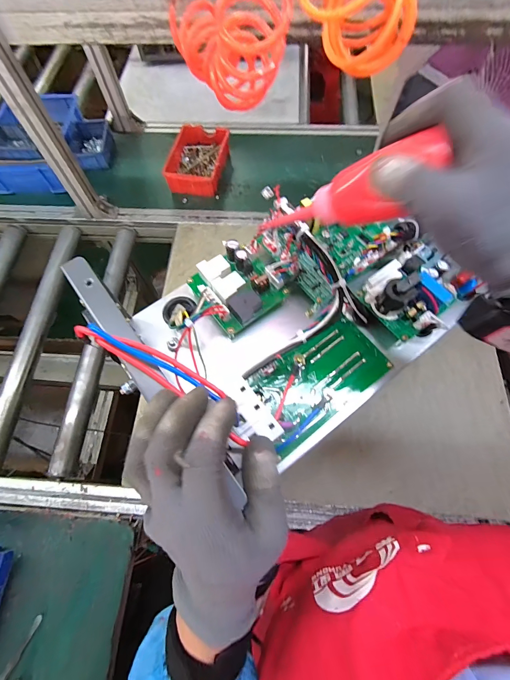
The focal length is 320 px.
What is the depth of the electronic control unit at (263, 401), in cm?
32.6
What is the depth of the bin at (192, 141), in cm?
86.0
